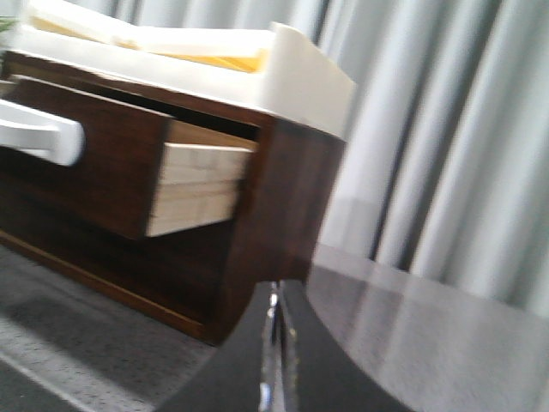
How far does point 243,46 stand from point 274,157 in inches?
3.91

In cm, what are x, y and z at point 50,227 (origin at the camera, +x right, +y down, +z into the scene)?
(-24.2, 3.2, 45.0)

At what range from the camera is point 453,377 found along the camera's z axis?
1.409ft

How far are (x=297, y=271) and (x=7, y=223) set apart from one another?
0.340 metres

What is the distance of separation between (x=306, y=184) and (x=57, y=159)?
0.857 ft

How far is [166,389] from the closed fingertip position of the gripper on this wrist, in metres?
0.230

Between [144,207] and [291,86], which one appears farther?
[291,86]

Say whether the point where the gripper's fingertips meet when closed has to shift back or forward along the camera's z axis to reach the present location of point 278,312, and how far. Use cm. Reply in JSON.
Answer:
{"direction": "back", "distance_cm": 2.3}

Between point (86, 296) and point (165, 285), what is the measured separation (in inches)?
3.26

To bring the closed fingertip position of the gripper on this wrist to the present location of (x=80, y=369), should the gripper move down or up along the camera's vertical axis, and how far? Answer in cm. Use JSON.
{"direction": "down", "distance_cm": 9.2}

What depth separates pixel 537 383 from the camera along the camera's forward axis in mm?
461

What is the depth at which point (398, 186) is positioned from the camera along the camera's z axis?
82.6 cm

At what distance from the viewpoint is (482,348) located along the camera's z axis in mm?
521

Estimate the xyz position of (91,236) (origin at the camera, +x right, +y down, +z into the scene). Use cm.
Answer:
(-18.8, 4.0, 42.7)

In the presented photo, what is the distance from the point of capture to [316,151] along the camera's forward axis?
47.0 cm

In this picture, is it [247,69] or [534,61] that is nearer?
[247,69]

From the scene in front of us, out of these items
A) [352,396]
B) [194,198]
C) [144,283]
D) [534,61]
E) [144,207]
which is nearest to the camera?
[352,396]

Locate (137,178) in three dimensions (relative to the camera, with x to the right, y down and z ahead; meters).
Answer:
(-0.086, -0.012, 0.260)

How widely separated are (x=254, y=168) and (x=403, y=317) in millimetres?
333

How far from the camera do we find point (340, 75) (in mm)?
499

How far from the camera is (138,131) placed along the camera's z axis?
0.256 m

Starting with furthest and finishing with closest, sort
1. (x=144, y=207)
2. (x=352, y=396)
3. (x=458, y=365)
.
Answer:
(x=458, y=365), (x=144, y=207), (x=352, y=396)

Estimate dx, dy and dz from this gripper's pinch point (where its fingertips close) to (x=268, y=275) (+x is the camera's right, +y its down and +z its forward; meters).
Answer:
(-0.010, 0.051, 0.327)

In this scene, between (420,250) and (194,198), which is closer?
(194,198)

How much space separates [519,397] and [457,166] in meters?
0.450

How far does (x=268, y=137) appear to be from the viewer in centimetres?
35.6

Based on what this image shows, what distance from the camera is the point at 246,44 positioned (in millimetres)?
365
